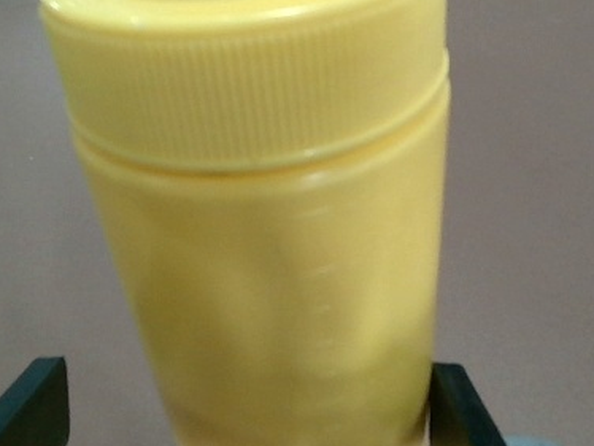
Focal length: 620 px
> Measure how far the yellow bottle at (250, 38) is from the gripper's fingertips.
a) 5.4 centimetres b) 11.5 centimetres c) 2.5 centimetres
b
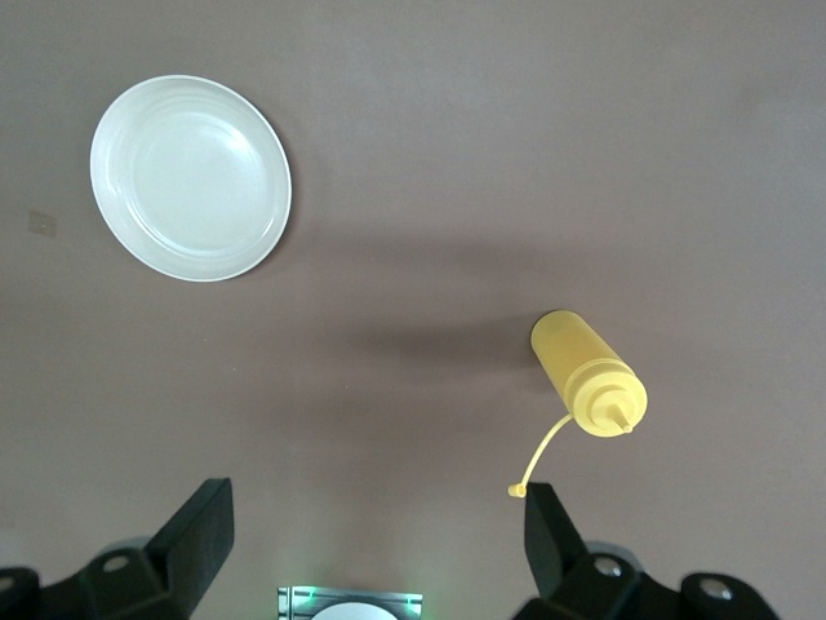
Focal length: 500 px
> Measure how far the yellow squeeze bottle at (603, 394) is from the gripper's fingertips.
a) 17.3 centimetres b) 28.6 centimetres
b
